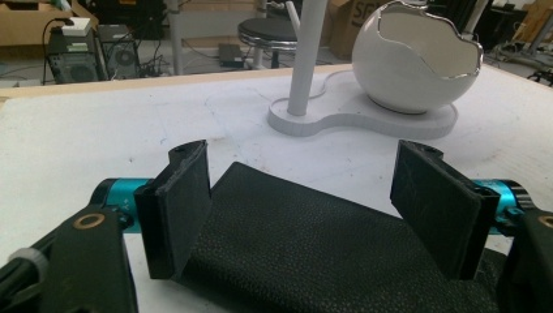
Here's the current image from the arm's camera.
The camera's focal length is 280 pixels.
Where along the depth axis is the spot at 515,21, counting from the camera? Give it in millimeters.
3059 mm

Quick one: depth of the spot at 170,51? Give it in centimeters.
212.7 cm

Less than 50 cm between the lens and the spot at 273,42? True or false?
false

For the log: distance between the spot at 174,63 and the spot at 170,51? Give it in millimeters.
378 mm

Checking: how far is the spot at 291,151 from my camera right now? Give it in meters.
0.264 m

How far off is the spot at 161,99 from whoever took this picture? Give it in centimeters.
31.6 cm

